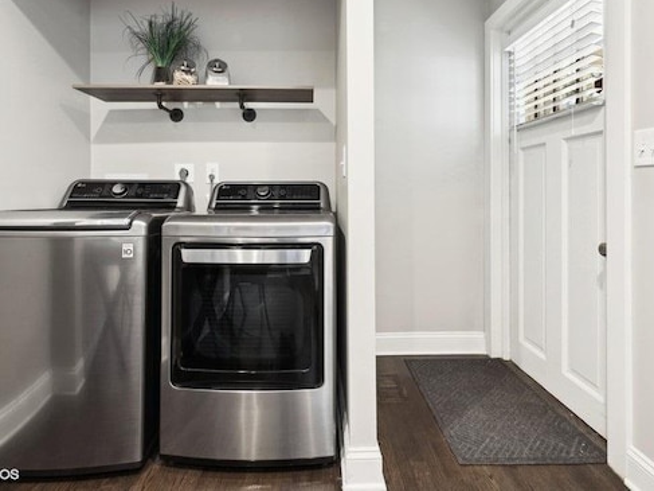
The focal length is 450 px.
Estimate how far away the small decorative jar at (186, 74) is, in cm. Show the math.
Edge pixels: (172, 77), (198, 77)
Real span ≈ 13.0 cm
Span in the image = 198 − 172 = 26 px
Distance = focal length × real span ÷ span in the image = 450 × 13.0 ÷ 26 = 225.0 cm
